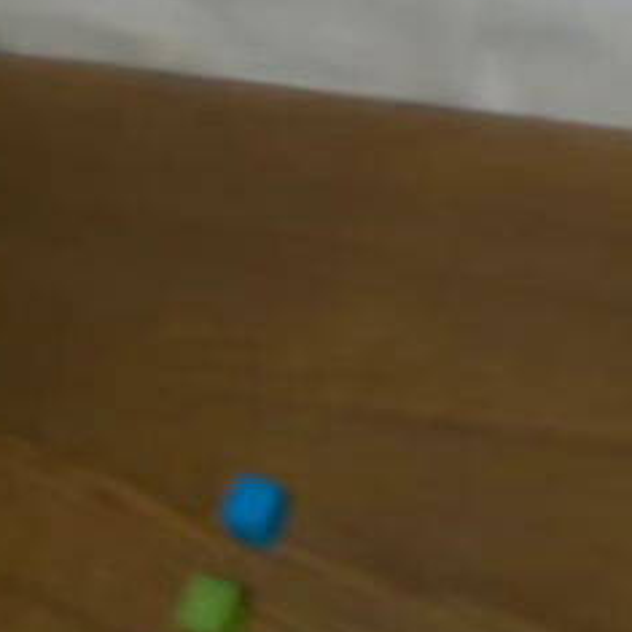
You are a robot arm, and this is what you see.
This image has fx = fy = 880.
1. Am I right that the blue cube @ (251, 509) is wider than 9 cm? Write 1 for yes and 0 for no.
0
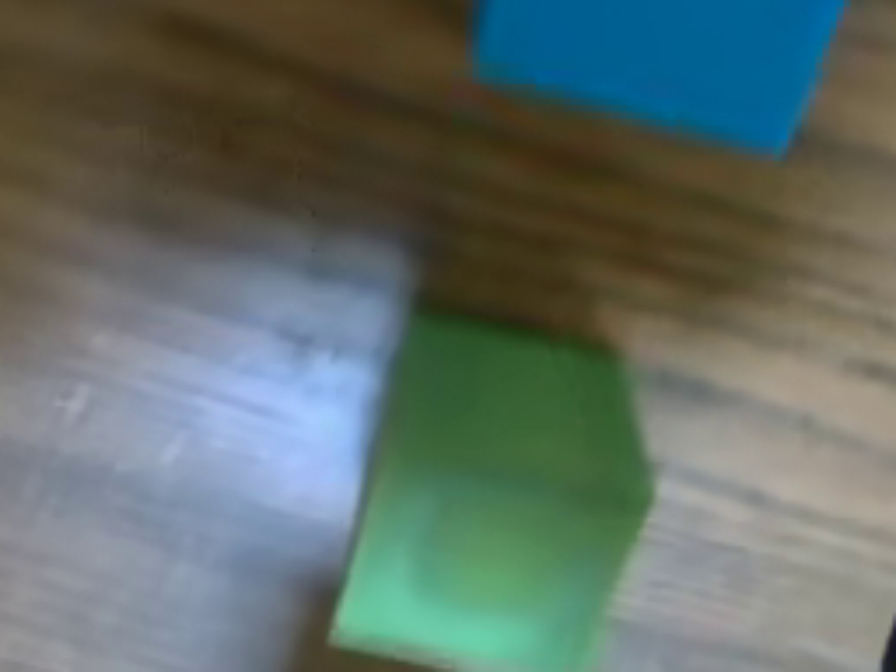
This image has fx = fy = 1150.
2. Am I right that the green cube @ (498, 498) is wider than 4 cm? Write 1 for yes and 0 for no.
0
